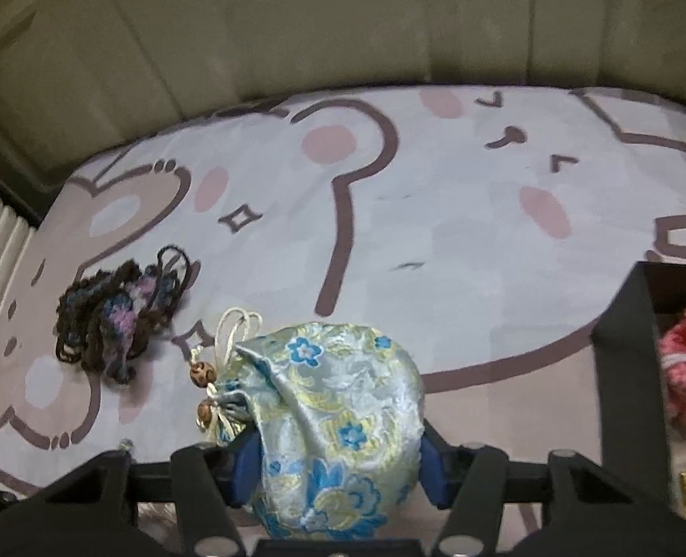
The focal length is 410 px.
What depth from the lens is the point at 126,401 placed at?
24.3 centimetres

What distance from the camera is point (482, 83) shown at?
1.120 ft

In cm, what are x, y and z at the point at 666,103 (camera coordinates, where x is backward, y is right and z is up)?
(-28.7, 30.8, 18.1)

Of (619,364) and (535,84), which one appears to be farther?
(535,84)

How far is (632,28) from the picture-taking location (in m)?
0.248

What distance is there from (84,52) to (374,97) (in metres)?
0.290

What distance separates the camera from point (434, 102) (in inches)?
12.80

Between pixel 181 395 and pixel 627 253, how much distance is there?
29.7cm

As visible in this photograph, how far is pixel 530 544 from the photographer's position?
1.95 inches

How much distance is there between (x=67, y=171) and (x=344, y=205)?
416 millimetres

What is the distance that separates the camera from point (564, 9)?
0.840ft

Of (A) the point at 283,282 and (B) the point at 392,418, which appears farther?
(A) the point at 283,282

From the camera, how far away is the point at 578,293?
218 mm

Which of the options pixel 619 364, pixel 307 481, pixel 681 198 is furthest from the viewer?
pixel 681 198

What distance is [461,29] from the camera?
0.975 ft

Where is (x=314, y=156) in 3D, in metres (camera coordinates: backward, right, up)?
(-0.319, -0.022, 0.096)

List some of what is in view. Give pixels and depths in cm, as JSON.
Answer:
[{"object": "brocade drawstring pouch", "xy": [334, 430], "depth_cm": 10.4}, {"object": "cartoon-printed mat", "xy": [446, 228], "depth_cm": 25.9}, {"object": "black-framed box", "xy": [620, 363], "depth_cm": 15.9}]

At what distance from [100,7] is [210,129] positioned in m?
0.173
